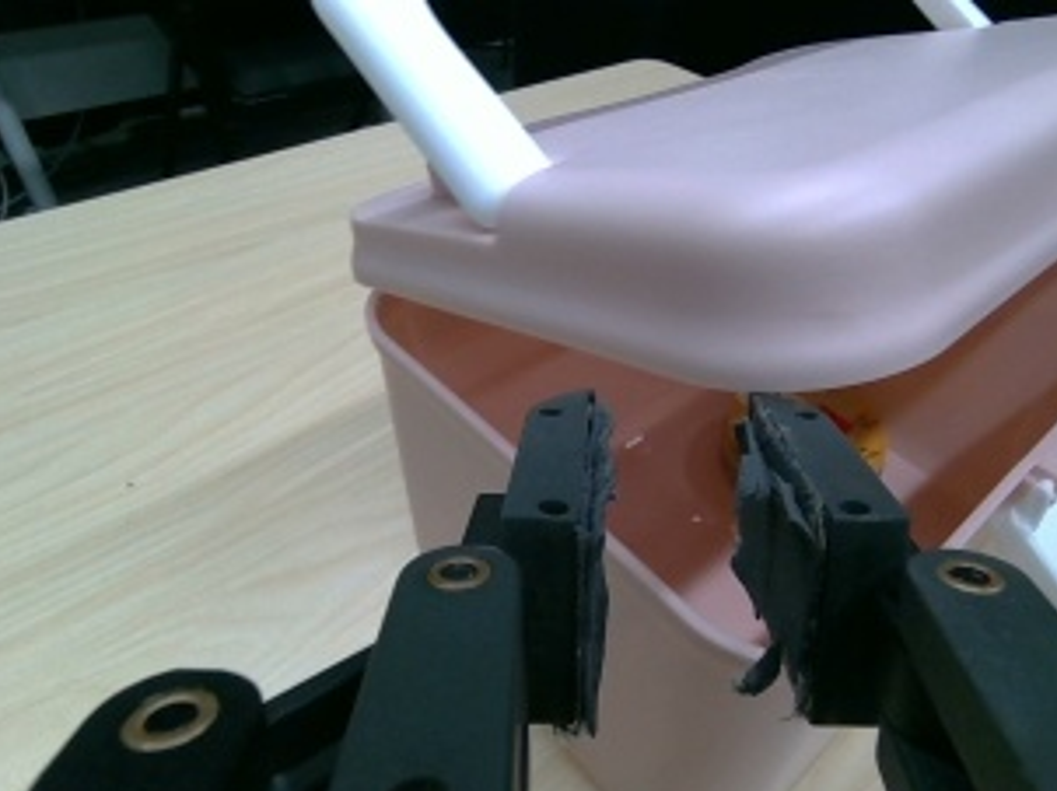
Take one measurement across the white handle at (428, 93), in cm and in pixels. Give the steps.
Actual size ≈ 1.8 cm
Edges: (400, 117), (468, 62)
Size in the image = √((468 − 400)² + (117 − 62)²) = 87 px
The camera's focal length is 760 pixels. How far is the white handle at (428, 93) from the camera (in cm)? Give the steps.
Depth = focal length × actual size / size in the image = 760 × 1.8 / 87 = 15.7 cm
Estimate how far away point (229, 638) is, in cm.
26.9
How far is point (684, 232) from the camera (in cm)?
11.6
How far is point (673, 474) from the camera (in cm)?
33.4
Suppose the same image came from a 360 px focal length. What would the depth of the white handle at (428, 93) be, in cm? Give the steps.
Depth = focal length × actual size / size in the image = 360 × 1.8 / 87 = 7.4 cm
